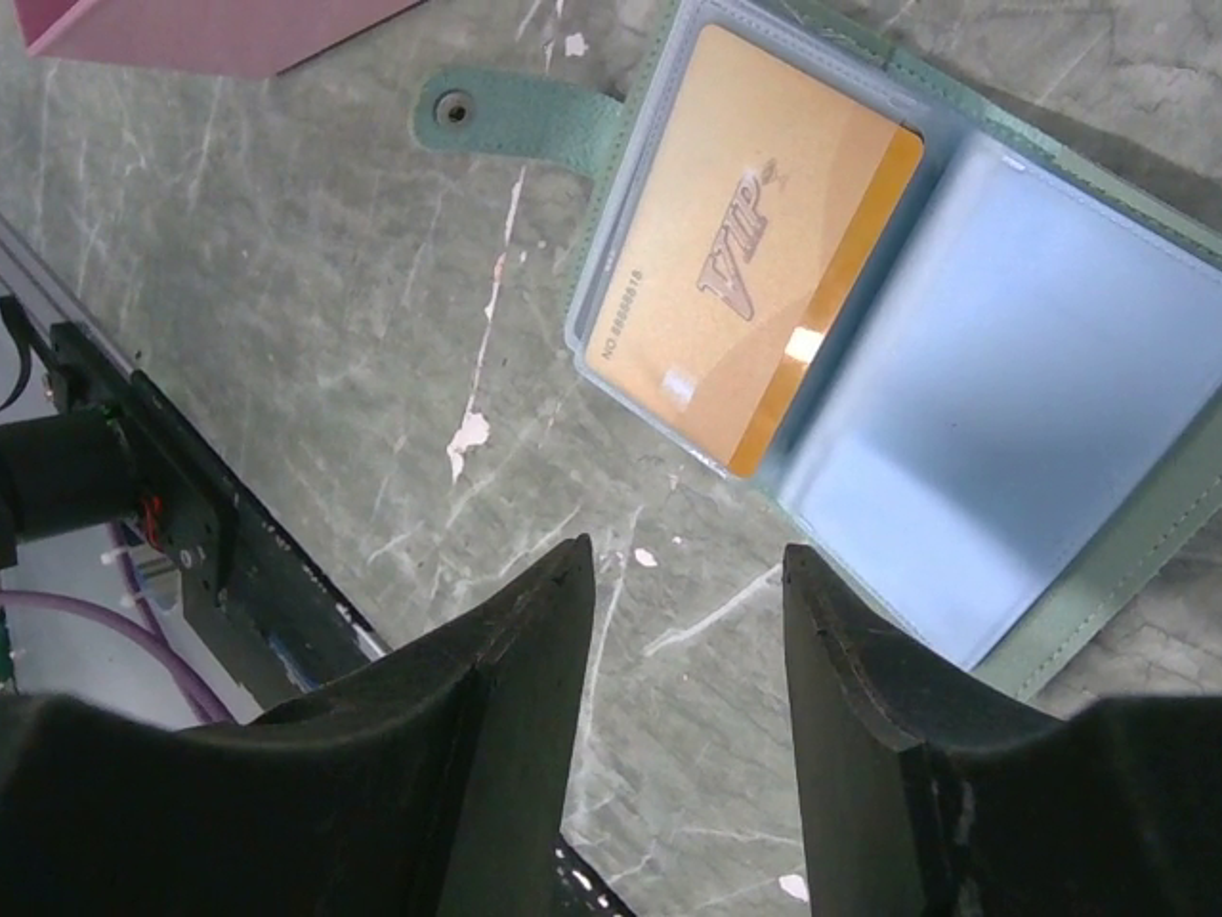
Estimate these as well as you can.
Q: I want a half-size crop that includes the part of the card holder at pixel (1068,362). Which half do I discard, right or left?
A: left
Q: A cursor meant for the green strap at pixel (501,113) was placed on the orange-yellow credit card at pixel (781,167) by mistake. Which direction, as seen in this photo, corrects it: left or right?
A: left
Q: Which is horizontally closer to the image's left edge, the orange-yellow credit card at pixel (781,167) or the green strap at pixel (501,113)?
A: the green strap
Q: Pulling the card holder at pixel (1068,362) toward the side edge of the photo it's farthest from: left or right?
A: left
